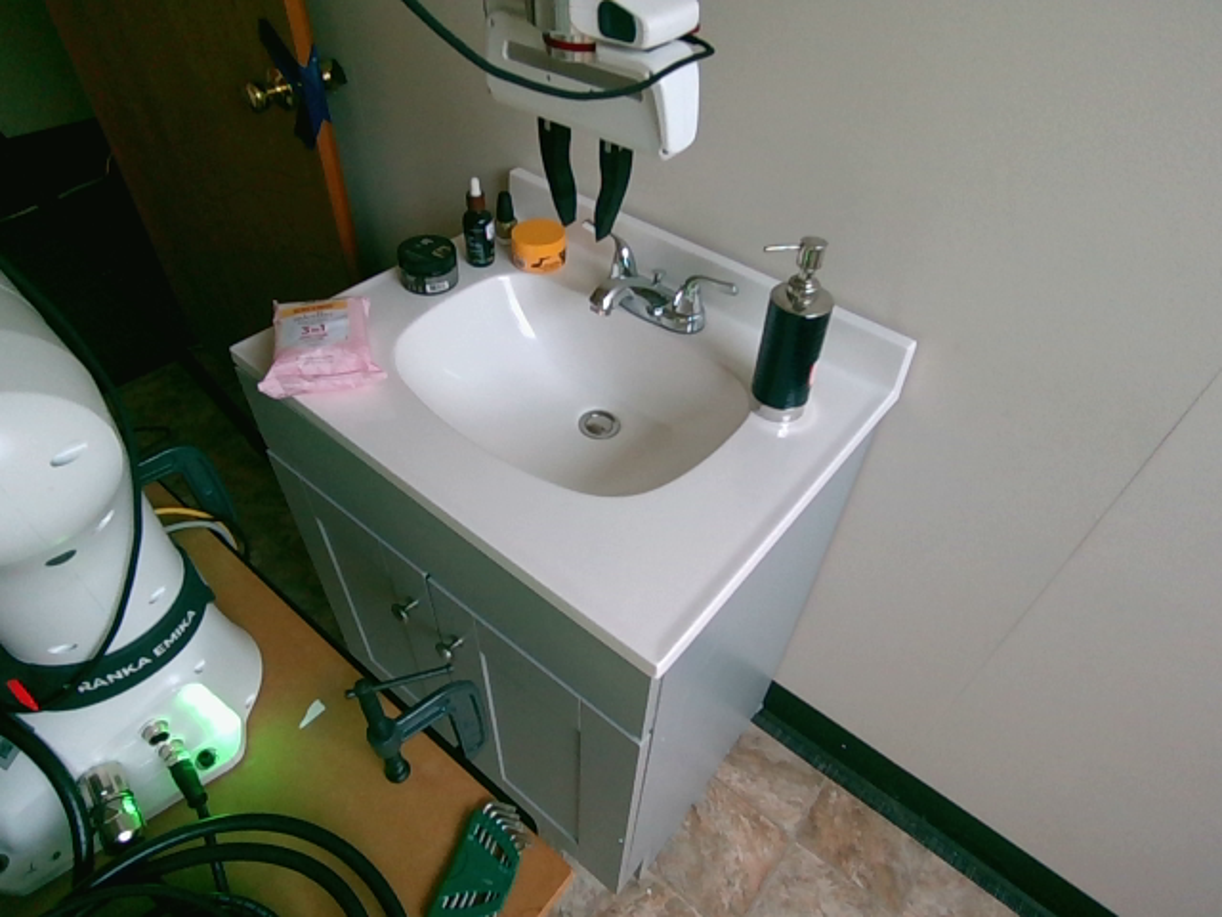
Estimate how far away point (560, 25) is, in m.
0.530
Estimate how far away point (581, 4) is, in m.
0.513
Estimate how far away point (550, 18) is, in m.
0.529
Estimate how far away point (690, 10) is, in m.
0.522
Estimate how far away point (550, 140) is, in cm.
63.7
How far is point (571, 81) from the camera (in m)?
0.580
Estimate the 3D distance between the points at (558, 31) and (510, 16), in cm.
7.4
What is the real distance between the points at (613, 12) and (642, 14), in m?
0.020
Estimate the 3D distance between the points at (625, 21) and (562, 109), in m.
0.108
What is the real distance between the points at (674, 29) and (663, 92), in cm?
4.0
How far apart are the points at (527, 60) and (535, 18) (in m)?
0.059
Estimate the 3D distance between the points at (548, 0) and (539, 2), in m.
0.009
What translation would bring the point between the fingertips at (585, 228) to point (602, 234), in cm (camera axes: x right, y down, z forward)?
1.6, 1.1, -1.8
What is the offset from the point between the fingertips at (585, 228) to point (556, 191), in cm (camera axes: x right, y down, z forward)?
-2.5, -2.7, -1.8
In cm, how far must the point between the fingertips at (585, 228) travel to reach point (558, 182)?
4.7
